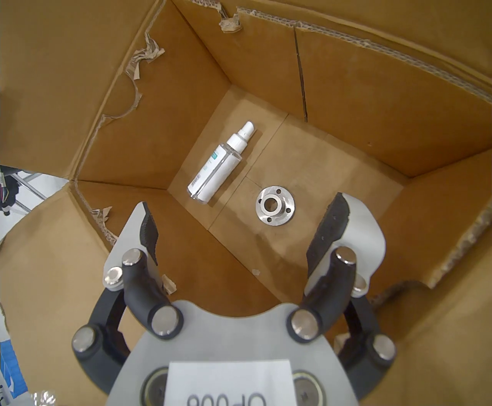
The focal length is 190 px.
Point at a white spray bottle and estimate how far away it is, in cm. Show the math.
Pixel: (222, 167)
Edge pixels: (193, 198), (252, 123)
Size in pixels = √((252 − 193)² + (198 − 123)²) = 95 px
Real size ≈ 13.8 cm
Distance from the camera = focal length × real size ÷ size in pixels = 190 × 13.8 ÷ 95 = 27.6 cm
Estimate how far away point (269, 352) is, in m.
0.051
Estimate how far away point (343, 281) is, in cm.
6.7
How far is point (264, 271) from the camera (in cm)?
26.3
